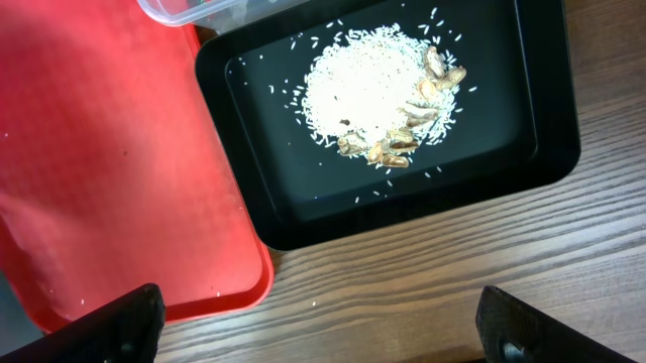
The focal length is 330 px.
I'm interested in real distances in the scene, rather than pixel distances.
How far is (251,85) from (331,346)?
287 mm

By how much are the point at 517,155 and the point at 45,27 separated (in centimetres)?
44.1

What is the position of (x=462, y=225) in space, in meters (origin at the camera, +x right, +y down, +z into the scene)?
(0.136, 0.042, 0.311)

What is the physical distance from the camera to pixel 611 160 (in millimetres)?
283

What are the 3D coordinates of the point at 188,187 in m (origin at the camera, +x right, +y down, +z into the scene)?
(-0.131, 0.006, 0.325)

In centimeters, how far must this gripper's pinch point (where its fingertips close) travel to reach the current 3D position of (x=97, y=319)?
5.4

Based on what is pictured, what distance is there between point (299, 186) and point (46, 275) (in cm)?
31.5

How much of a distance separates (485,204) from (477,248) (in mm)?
45

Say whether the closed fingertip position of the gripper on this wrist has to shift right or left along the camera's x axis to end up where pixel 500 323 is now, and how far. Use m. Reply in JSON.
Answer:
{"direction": "right", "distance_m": 0.046}

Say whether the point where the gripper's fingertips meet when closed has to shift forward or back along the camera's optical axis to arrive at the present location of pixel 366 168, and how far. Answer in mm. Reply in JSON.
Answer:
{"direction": "forward", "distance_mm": 208}

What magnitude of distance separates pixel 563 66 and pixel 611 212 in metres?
0.155

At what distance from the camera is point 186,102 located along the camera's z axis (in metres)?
0.303

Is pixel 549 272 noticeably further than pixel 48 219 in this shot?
No

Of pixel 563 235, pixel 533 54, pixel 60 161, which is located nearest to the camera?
pixel 533 54

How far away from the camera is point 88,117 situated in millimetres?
315

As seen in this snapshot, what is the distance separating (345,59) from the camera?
27.7 centimetres

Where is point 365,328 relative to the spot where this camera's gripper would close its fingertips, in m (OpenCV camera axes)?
(0.050, 0.124, 0.256)

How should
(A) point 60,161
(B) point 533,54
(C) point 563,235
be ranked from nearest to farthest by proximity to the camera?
1. (B) point 533,54
2. (C) point 563,235
3. (A) point 60,161

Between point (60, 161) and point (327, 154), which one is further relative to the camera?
point (60, 161)

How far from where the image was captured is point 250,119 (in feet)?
0.987

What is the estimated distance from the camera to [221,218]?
0.330 metres

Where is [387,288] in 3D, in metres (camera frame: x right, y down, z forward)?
(0.069, 0.111, 0.336)

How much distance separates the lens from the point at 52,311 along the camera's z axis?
1.252 feet

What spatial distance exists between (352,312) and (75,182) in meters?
0.319

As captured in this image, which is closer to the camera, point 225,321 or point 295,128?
point 295,128

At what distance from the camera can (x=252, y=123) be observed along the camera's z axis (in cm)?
30.2

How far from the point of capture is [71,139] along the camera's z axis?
12.71 inches
